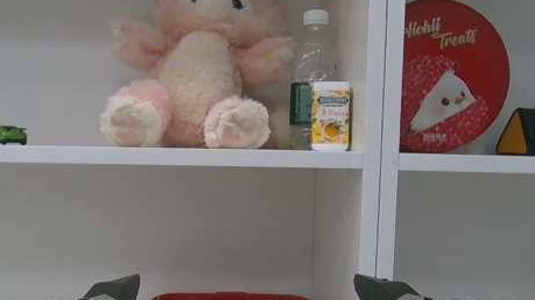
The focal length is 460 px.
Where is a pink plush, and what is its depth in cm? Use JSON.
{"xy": [216, 44], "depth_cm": 60.0}
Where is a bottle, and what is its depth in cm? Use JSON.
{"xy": [314, 64], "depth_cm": 58.2}
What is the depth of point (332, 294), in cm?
60.9
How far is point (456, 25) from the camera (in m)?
0.642
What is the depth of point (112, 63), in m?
0.717
